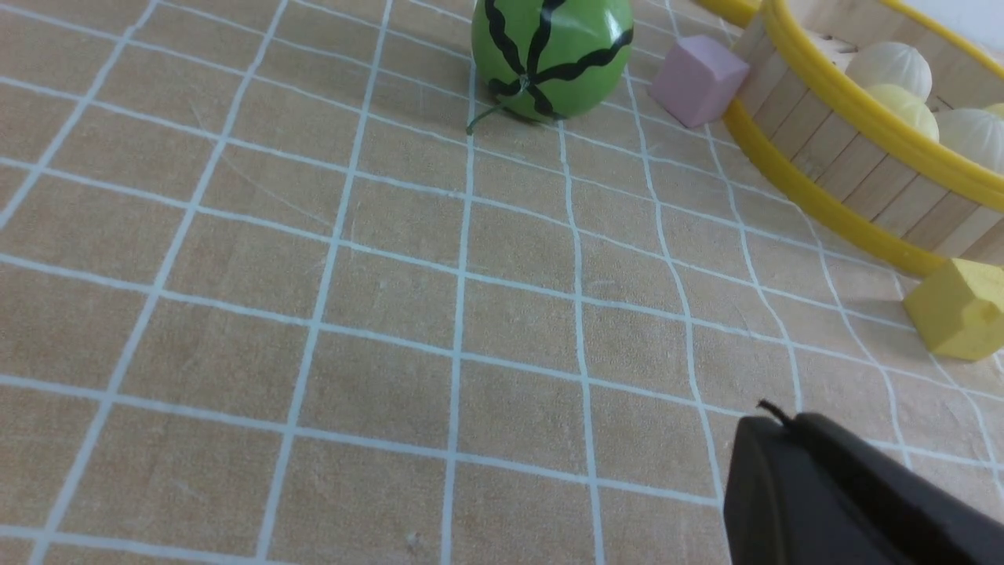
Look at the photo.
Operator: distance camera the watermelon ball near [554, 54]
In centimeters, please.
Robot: The camera is 30.2 cm from the watermelon ball near [554, 54].
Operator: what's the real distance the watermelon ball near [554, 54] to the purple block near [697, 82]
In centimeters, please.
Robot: I get 12.4 cm.
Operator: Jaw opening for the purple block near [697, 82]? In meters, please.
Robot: Somewhere near 0.045 m.
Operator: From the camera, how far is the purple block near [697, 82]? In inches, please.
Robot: That's 15.4 in.
